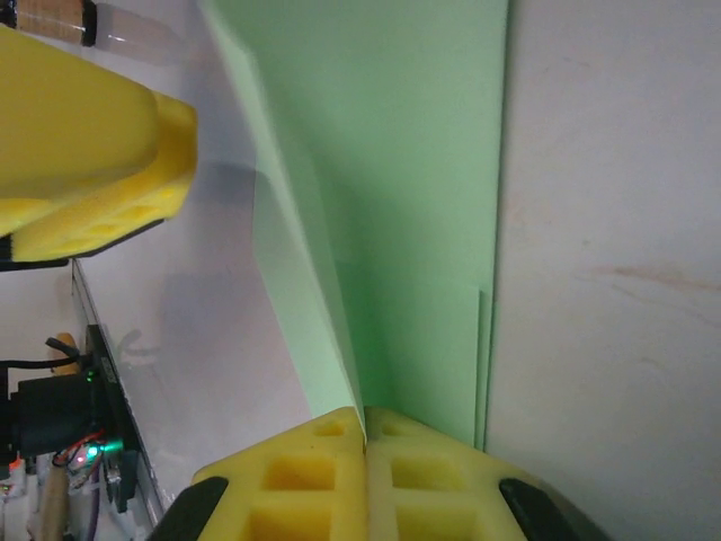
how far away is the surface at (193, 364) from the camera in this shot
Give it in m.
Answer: 0.210 metres.
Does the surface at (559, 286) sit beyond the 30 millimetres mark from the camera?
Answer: Yes.
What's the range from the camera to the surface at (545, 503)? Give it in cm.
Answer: 5.8 centimetres.
